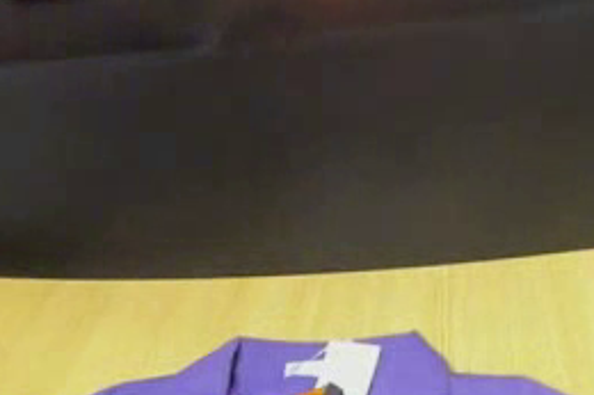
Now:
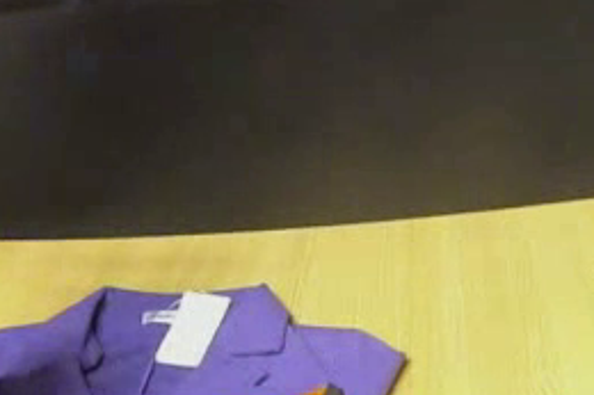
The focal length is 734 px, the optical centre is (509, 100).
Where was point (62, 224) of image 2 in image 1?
[180, 267]
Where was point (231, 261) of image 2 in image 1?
[367, 304]
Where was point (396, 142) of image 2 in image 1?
[548, 183]
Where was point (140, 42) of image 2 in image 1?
[285, 83]
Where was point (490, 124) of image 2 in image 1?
out of view
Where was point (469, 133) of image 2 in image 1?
out of view
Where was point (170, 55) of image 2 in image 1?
[318, 98]
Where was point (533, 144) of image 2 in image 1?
out of view
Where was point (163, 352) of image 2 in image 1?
out of view
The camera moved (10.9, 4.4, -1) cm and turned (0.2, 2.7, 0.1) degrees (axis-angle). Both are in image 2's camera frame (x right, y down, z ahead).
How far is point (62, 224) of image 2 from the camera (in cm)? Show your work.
Match in image 1: (180, 267)
Lens distortion: too large to triangulate
Depth by eye ≈ 68.7 cm
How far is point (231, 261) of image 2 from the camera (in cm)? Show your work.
Match in image 1: (367, 304)
Lens distortion: too large to triangulate
Depth by eye ≈ 68.2 cm
